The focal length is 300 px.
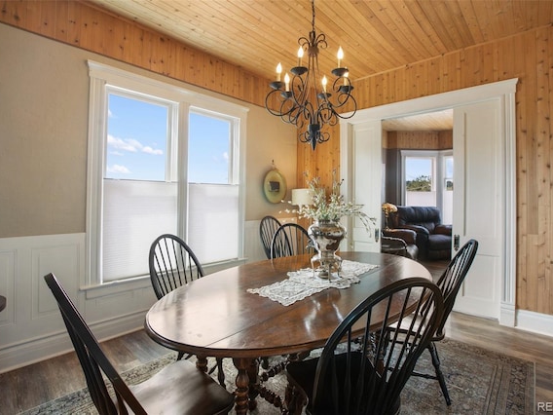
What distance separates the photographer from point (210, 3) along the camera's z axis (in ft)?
8.40

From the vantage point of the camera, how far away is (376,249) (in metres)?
4.04

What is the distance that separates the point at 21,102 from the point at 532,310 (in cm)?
487

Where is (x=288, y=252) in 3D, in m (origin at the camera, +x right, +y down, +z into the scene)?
(0.14, 0.51, 3.32)

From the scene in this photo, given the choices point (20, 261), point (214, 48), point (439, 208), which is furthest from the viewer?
point (439, 208)

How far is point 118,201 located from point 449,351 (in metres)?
3.25

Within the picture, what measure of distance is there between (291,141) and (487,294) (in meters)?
3.27

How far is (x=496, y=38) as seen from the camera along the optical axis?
299cm

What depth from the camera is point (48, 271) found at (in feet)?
8.24

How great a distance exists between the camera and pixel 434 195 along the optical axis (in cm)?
710

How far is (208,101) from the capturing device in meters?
3.60

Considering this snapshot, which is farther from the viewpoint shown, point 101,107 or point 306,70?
point 101,107

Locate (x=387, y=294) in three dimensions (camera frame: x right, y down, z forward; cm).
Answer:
(38, 30, 99)

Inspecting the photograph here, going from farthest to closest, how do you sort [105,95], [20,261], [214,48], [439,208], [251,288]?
[439,208] > [214,48] > [105,95] > [20,261] > [251,288]

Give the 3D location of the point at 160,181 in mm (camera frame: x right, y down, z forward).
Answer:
(-1232, -273, 3214)

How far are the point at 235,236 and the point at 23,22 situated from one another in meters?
2.76

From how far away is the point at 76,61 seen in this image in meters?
2.63

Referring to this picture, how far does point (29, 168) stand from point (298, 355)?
251cm

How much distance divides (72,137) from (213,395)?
2437mm

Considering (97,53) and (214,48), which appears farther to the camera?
(214,48)

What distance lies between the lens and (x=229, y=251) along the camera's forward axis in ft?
12.7

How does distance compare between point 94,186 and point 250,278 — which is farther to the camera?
point 94,186

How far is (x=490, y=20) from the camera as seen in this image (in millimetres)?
2705
